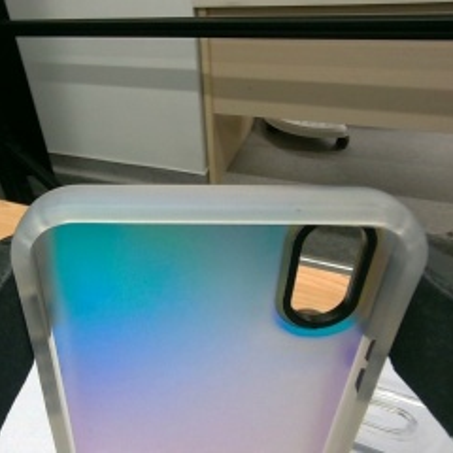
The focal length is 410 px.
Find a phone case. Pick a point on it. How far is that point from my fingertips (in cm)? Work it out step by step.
Where the fingertips would meet: at (201, 249), depth ≈ 11.2 cm
Phone case: at (182, 365), depth ≈ 8.3 cm
Ahead = object depth − fingertip depth = 8.3 − 11.2 = -2.9 cm
Right of the fingertips ≈ -0.6 cm
Down from the fingertips ≈ 2.2 cm
Straight-line distance = √(ahead² + right² + down²) = √((-2.9)² + (-0.6)² + 2.2²) = 3.7 cm
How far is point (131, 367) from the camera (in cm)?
8.3
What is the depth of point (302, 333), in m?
0.080
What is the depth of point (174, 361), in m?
0.083
